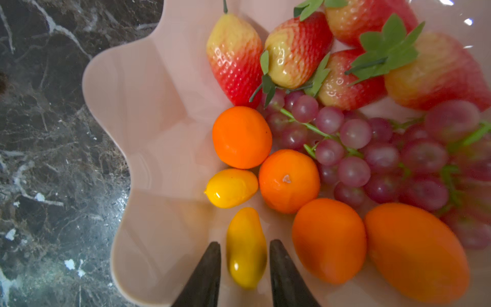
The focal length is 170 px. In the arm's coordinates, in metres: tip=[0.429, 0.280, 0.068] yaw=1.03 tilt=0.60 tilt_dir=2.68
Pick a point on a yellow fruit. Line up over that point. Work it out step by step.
Yellow fruit: at (246, 248)
Spot straight below the gripper: (243, 249)
Error right in the image ≈ 0.002 m
Error up in the image ≈ 0.002 m
Image right, in the arm's axes = (cos(yaw), sin(yaw)) = (cos(1.03), sin(1.03)) = (0.515, 0.857)
Image up, in the arm's axes = (-sin(yaw), cos(yaw)) = (-0.857, 0.515)
Move = error right * image right + error up * image up = 0.002 * (0.515, 0.857) + 0.002 * (-0.857, 0.515) = (-0.001, 0.003) m
New position = tip + move = (0.429, 0.280) + (-0.001, 0.003) = (0.428, 0.283) m
Length of the move = sqrt((-0.001)^2 + 0.003^2) = 0.003 m
Already lined up (within 0.02 m)? 0.003 < 0.02, so yes
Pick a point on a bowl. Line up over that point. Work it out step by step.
Bowl: at (149, 111)
Spot straight below the gripper: (243, 249)
Error right in the image ≈ -0.060 m
Error up in the image ≈ 0.075 m
Image right, in the arm's axes = (cos(yaw), sin(yaw)) = (cos(1.03), sin(1.03)) = (0.515, 0.857)
Image up, in the arm's axes = (-sin(yaw), cos(yaw)) = (-0.857, 0.515)
Move = error right * image right + error up * image up = -0.060 * (0.515, 0.857) + 0.075 * (-0.857, 0.515) = (-0.095, -0.013) m
New position = tip + move = (0.429, 0.280) + (-0.095, -0.013) = (0.334, 0.267) m
Length of the move = sqrt((-0.095)^2 + (-0.013)^2) = 0.096 m
Already lined up (within 0.02 m)? 0.096 >= 0.02, so no
